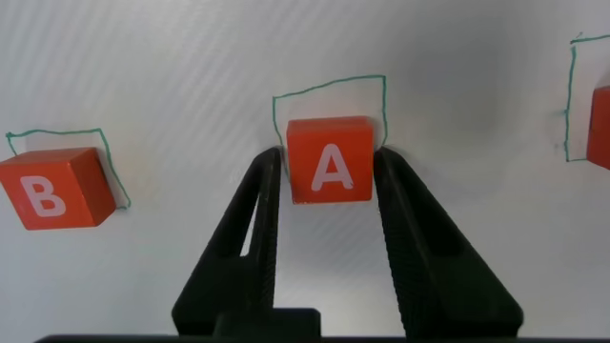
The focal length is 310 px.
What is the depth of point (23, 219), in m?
0.12
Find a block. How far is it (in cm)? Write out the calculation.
Location: (51, 179)
Edges: (55, 149), (60, 227)
Size in the image = √((60 - 55)² + (227 - 149)²) = 78 px
Real size ≈ 3.1 cm
Distance = focal length · real size / size in the image = 310 · 3.1 / 78 = 12.3 cm
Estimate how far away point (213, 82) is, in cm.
11.3
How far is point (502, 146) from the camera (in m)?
0.12
